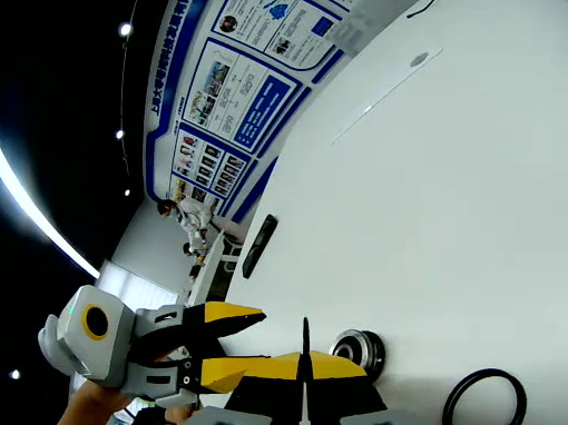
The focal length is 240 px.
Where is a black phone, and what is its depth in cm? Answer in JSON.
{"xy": [270, 225], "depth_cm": 52.6}
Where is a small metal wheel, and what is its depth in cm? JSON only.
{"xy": [359, 345], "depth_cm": 14.4}
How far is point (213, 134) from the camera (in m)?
2.513
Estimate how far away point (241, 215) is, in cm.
391.4
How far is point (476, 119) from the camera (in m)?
0.143
